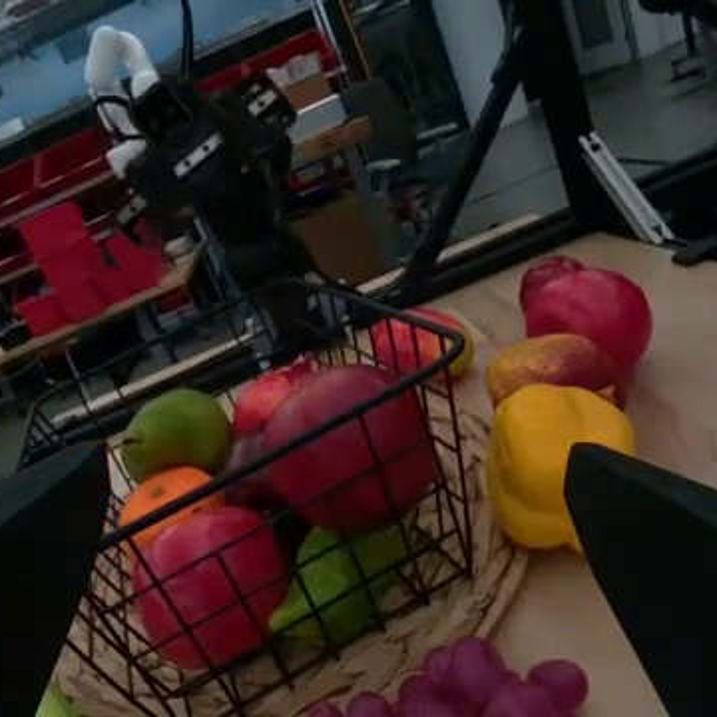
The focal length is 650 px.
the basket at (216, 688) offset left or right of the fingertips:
Left by 1.9 in
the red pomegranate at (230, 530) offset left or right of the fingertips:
Left by 1.6 in
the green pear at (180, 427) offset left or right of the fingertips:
Left by 3.5 in
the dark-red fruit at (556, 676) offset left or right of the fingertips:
Right by 3.4 in
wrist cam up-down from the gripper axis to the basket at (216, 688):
Down by 8.1 in
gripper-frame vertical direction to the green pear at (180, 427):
Down
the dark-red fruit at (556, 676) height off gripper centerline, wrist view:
Down by 5.2 in
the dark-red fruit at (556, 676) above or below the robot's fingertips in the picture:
Below
